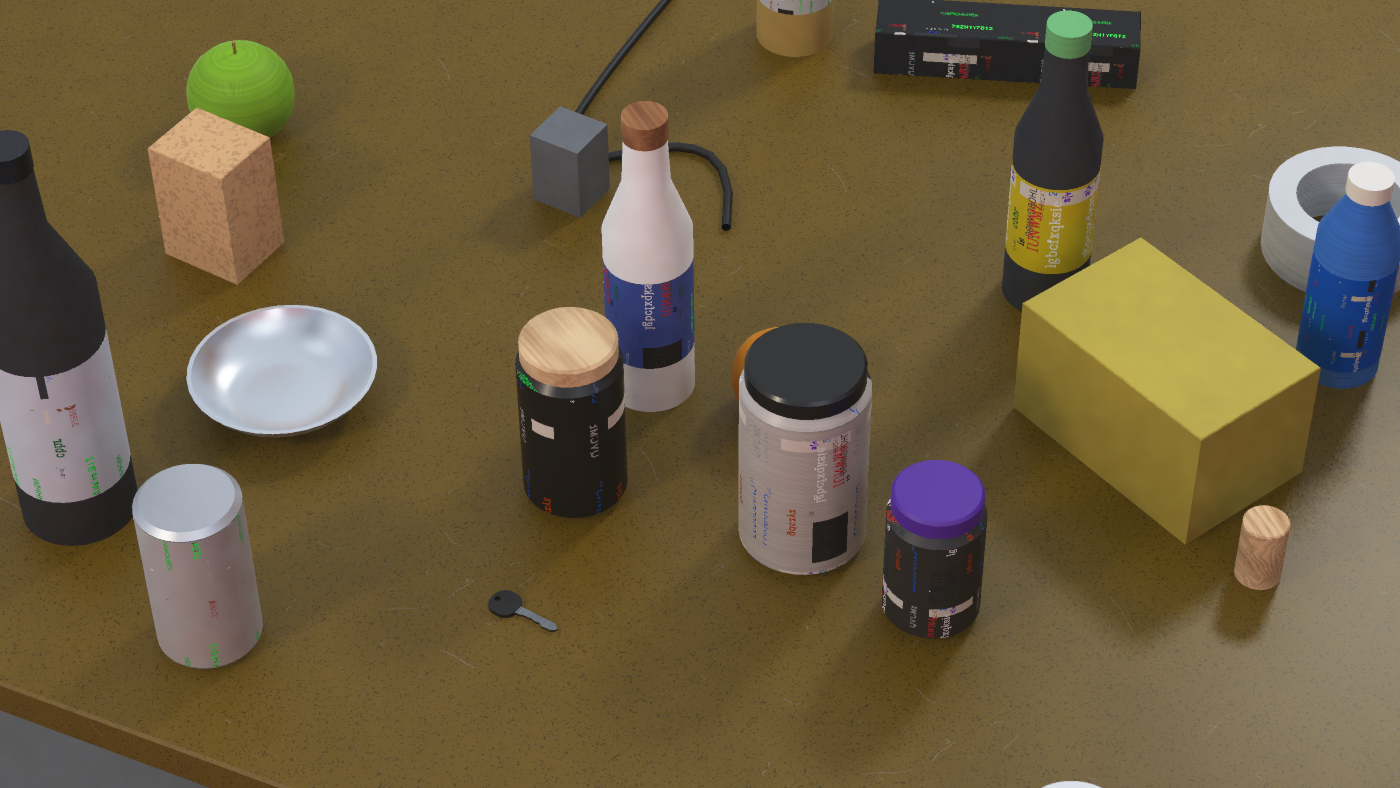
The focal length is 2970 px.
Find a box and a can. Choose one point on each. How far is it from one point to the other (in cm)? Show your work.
Box: at (1164, 388), depth ≈ 189.0 cm
Can: at (198, 565), depth ≈ 178.2 cm
Gap across the image ≈ 60.6 cm
Depth gap = 189.0 - 178.2 = 10.8 cm
Straight-line distance = √(gap across the image² + depth gap²) = √(60.6² + 10.8²) = 61.6 cm
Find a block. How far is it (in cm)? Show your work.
Pixel: (570, 161)
Opposite edges: (567, 109), (571, 213)
Size in pixels = √((571 - 567)² + (213 - 109)²) = 104 px
Real size ≈ 7.5 cm
Distance from the camera = focal length × real size / size in pixels = 2970 × 7.5 / 104 = 214.2 cm
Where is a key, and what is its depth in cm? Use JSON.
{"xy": [514, 607], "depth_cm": 188.2}
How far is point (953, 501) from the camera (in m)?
1.803
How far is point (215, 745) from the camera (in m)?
1.806
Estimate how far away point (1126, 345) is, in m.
1.919
